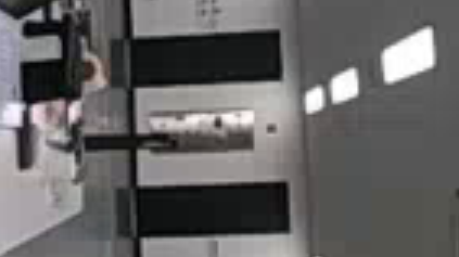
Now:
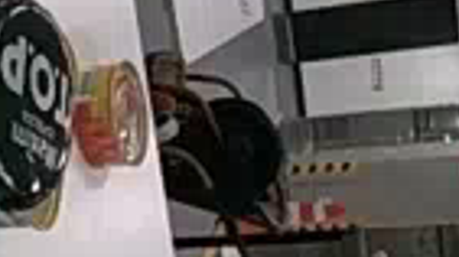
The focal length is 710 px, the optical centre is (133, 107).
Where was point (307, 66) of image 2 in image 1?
[147, 242]
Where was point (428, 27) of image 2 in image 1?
[262, 215]
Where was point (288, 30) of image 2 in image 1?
[131, 205]
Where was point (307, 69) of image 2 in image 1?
[147, 245]
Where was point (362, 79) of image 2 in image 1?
out of view
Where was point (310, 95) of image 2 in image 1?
out of view
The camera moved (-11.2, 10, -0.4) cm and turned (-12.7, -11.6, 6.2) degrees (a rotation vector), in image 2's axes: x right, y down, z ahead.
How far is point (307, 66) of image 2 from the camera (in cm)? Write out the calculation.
Match in image 1: (147, 242)
Lens distortion: small
Corrected for the turn = (147, 242) rotated by (12.7, 11.6, -6.2) degrees = (298, 74)
Parallax in x = 298 − 307 = -9 px, too small to triangulate
Depth by eye ≈ 746.1 cm
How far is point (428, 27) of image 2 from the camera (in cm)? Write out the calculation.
Match in image 1: (262, 215)
Lens distortion: small
Corrected for the turn = (262, 215) rotated by (12.7, 11.6, -6.2) degrees = (420, 35)
Parallax in x = 420 − 428 = -8 px, too small to triangulate
Depth by eye ≈ 705.7 cm
